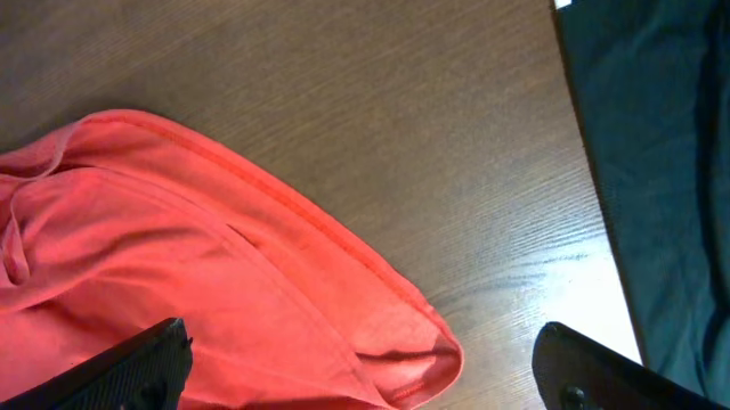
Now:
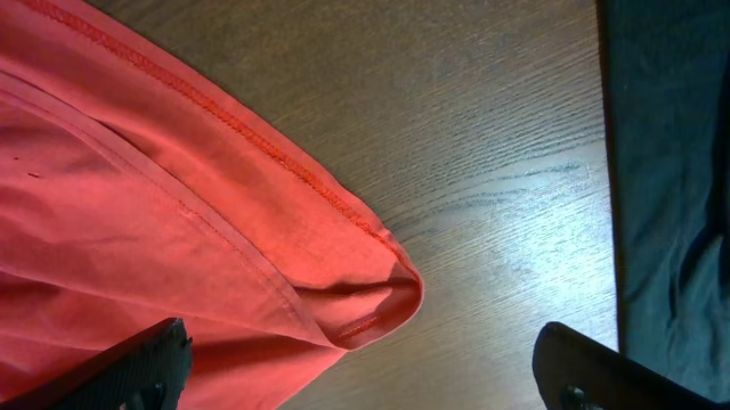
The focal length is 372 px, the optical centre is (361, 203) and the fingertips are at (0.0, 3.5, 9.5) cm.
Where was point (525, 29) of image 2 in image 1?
[529, 155]
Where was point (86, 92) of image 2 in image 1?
[221, 204]
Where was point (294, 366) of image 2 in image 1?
out of view
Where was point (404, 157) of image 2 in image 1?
[443, 248]
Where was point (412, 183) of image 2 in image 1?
[450, 268]
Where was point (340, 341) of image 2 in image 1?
[393, 402]
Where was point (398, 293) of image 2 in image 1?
[441, 361]
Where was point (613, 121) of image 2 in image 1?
[609, 220]
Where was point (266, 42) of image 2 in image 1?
[343, 170]
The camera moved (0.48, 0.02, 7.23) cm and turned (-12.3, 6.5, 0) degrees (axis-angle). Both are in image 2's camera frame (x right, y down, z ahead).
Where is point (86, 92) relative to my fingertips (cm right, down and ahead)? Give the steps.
Match in image 1: (221, 204)
Lens distortion: small
With the camera's turn undone = (221, 204) rotated by (12.3, -6.5, 0) degrees = (166, 121)
Parallax in x = 166 - 86 = 80 px
Pixels from centre = 166 - 361 = -195 px
Depth = (focal length · move right - pixels from centre · move ahead) / parallax = (372 · 0.48 - (-195) · 7.23) / 80 = (178.56 - (-1409.85)) / 80 = 1588.41 / 80 = 19.9 cm
Right of the camera ≈ -15.0 cm
Down from the camera ≈ -6.0 cm
From the fingertips = (right, down, depth) - fingertips = (-15.0, -6.0, 19.9) - (0.0, 3.5, 9.5) = (-15.0, -9.5, 10.4) cm
Is that point where the fingertips would close? no
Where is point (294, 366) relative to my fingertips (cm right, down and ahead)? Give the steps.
Match in image 1: out of view, so can't triangulate
Estimated depth ≈ 26.4 cm
Right of the camera = (x - centre x) · depth / focal length = (294 - 361) · 26.4 / 372 = -4.8 cm
Down from the camera = (y - centre y) · depth / focal length = (366 - 203) · 26.4 / 372 = 11.6 cm
From the fingertips = (right, down, depth) - fingertips = (-4.8, 11.6, 26.4) - (0.0, 3.5, 9.5) = (-4.8, 8.1, 16.9) cm
Is that point where the fingertips would close? no
